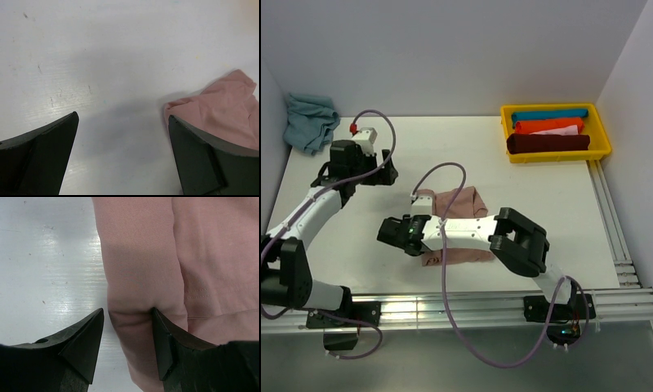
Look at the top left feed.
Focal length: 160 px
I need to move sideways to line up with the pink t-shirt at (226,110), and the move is 20 cm to the right.
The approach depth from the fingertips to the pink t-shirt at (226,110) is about 10 cm.
